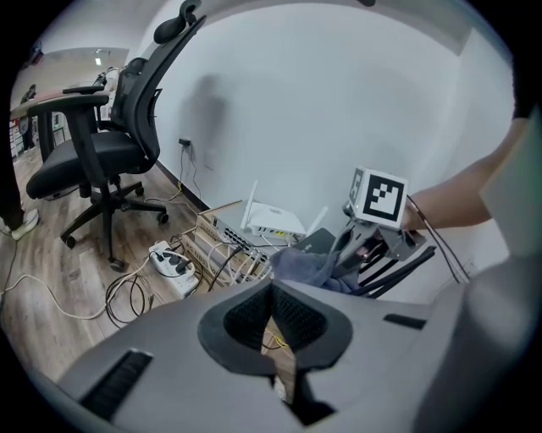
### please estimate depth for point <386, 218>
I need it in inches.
5.1 in

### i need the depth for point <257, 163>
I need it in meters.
0.521 m

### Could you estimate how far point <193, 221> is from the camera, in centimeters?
74.1 cm

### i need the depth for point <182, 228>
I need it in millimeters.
671 mm

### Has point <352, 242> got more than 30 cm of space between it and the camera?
nope

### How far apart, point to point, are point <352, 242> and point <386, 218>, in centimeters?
6.8 cm

